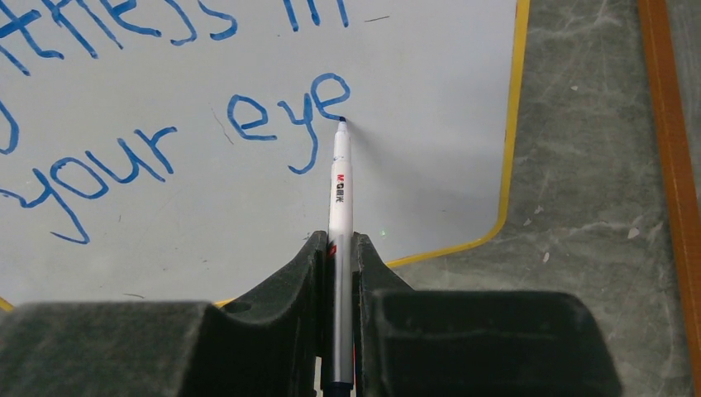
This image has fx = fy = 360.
pixel x=506, y=265 z distance from camera	29.4 centimetres
distance pixel x=453, y=262 to pixel x=627, y=269	14.1 centimetres
pixel x=627, y=269 vs pixel x=347, y=229 farther	pixel x=627, y=269
depth at pixel x=390, y=121	19.3 centimetres
pixel x=635, y=120 depth estimate	31.1 centimetres
pixel x=453, y=262 depth estimate	29.7 centimetres
